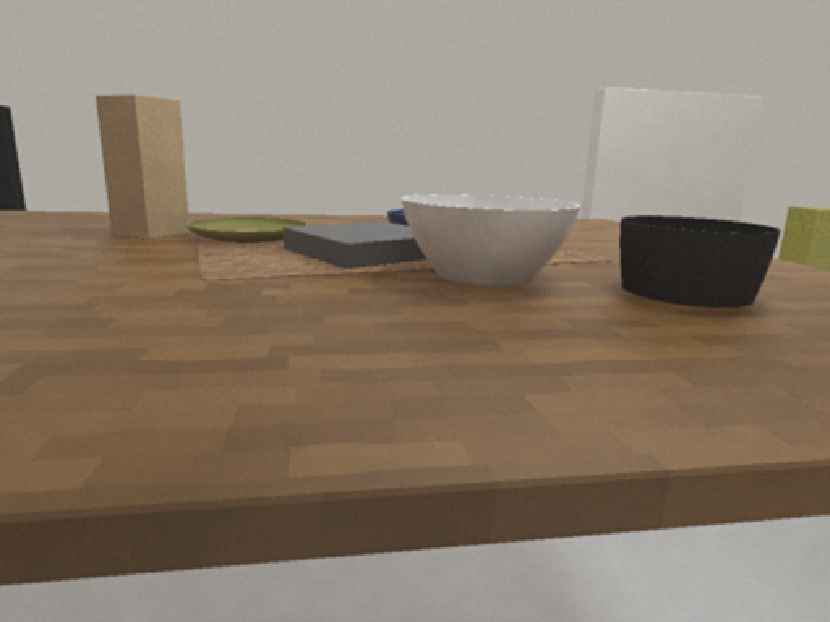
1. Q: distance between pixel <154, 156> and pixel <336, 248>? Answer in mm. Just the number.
326
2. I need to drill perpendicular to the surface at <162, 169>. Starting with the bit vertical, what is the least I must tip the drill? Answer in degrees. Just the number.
90
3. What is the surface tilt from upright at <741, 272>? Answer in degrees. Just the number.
9
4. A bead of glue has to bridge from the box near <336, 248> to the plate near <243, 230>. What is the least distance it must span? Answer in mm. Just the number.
28
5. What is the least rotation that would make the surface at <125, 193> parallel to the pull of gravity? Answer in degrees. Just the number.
0
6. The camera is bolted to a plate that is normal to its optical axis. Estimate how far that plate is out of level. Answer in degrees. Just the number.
74
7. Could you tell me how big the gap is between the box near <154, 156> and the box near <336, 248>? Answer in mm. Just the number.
197
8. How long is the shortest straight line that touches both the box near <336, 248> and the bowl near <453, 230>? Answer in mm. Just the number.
25
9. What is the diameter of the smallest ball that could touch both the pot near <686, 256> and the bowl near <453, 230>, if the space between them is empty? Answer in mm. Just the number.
41
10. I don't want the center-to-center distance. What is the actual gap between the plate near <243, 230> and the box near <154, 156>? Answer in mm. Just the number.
21
